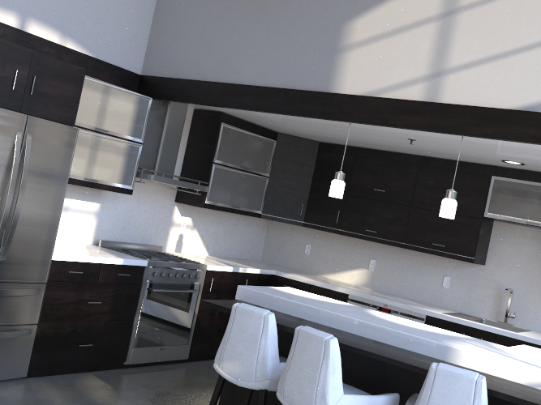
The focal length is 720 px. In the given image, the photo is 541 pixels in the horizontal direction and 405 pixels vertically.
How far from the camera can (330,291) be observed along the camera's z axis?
6.86 meters

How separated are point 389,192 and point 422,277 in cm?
91

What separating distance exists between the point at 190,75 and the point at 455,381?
3621 mm

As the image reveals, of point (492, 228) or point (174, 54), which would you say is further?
point (492, 228)

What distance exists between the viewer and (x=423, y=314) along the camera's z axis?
626 cm

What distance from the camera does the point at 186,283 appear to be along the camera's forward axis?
6217 millimetres

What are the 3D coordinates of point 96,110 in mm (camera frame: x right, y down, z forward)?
(-1313, -698, 5550)

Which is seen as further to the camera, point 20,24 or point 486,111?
point 20,24

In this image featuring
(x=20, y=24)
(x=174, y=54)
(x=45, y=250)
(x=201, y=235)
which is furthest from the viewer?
(x=201, y=235)

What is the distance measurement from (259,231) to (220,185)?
54.5 inches

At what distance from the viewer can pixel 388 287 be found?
23.8 ft

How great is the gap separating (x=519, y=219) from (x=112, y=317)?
140 inches

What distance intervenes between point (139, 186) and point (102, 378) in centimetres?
182

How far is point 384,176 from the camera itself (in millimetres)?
7053

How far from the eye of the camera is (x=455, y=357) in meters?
3.82

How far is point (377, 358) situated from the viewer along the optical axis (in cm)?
366

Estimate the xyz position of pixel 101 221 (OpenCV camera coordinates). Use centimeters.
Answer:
(-143, 16, 624)

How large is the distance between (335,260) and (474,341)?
346cm

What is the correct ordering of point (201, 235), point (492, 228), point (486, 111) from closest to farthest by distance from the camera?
point (486, 111) < point (492, 228) < point (201, 235)

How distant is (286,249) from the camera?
26.3ft

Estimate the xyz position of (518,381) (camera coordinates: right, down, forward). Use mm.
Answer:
(1272, 917, 3616)

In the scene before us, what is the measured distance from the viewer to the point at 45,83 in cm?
484

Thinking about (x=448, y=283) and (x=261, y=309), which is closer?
(x=261, y=309)
